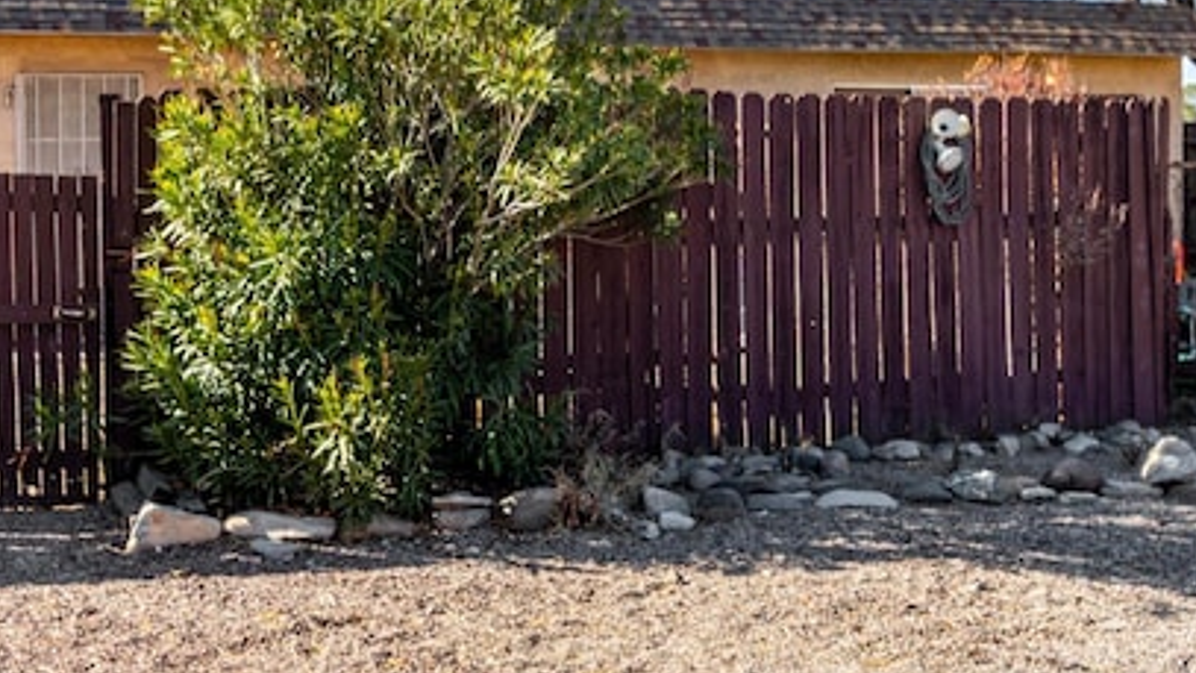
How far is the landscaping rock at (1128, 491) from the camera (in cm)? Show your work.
Edges: (1101, 487), (1161, 495)
Physical size ~ 27.1 cm
Size in the image = sqrt((1161 - 1101)**2 + (495 - 487)**2) = 61 px
Focal length ~ 1550 px
Depth = focal length * physical size / size in the image = 1550 * 27.1 / 61 = 688.6 cm
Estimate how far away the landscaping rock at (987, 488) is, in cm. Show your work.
Edges: (948, 486), (1019, 486)
Physical size ~ 31.3 cm
Size in the image = 1019 - 948 = 71 px
Depth = focal length * physical size / size in the image = 1550 * 31.3 / 71 = 683.3 cm
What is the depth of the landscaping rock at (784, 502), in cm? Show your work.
Edges: (747, 502), (812, 502)
Physical size ~ 27.4 cm
Size in the image = 812 - 747 = 65 px
Depth = focal length * physical size / size in the image = 1550 * 27.4 / 65 = 653.4 cm
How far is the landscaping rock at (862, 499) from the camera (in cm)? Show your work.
Edges: (815, 500), (899, 502)
Physical size ~ 35.7 cm
Size in the image = sqrt((899 - 815)**2 + (502 - 500)**2) = 84 px
Depth = focal length * physical size / size in the image = 1550 * 35.7 / 84 = 658.8 cm
